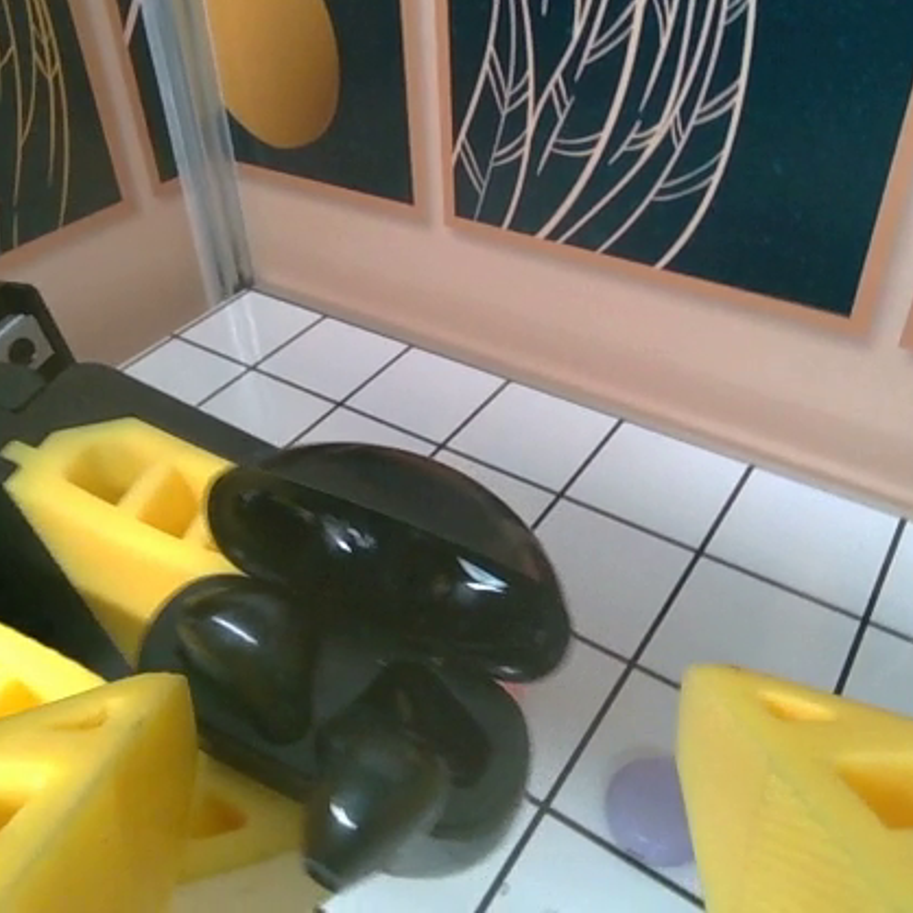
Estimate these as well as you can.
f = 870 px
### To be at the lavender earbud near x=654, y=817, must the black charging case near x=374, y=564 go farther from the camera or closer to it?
farther

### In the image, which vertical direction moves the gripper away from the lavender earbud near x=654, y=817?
up

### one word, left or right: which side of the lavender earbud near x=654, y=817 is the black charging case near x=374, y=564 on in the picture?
left

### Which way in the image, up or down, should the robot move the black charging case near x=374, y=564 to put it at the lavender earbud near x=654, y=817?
down

